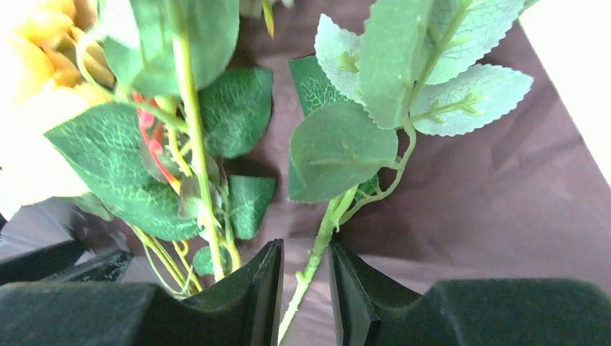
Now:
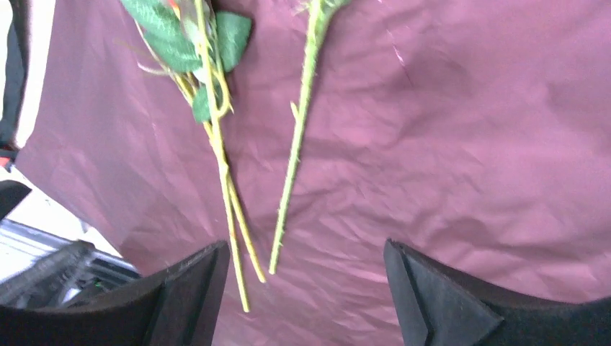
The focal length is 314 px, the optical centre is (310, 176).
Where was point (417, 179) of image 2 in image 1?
out of view
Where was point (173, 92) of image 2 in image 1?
hidden
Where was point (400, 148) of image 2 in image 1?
out of view
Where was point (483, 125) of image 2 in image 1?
out of view
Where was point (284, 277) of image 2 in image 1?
out of view
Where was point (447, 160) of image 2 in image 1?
out of view
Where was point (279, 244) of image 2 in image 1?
out of view
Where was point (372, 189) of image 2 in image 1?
out of view
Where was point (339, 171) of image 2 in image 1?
out of view
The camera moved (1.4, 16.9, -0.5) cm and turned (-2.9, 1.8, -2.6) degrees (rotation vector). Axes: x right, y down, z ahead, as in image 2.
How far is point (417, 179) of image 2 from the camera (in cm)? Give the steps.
Match in image 1: out of view, so can't triangulate
Estimated depth ≈ 20.7 cm
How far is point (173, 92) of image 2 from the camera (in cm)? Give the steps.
Match in image 1: hidden, so can't triangulate
Estimated depth ≈ 25.0 cm
